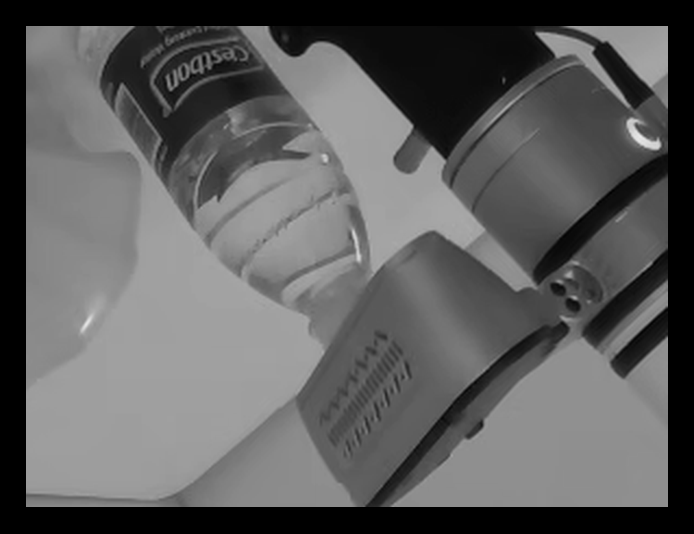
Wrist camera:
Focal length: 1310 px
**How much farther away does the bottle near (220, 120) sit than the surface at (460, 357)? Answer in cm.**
The bottle near (220, 120) sits 9.6 cm further back.

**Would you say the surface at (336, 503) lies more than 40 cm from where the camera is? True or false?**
True.

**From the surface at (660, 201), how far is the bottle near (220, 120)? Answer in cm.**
About 16.3 cm apart.

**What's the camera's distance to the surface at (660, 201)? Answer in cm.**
Close to 38.2 cm.

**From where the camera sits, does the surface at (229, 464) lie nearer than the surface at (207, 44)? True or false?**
False.

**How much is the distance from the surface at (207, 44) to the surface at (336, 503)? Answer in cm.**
approx 52.7 cm

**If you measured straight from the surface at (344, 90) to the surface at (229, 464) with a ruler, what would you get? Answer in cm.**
About 40.4 cm apart.

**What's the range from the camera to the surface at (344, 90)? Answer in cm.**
I'd estimate 66.5 cm.

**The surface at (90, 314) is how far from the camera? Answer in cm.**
The surface at (90, 314) sits about 57.9 cm away.

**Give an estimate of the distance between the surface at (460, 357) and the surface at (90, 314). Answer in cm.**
They're about 25.5 cm apart.

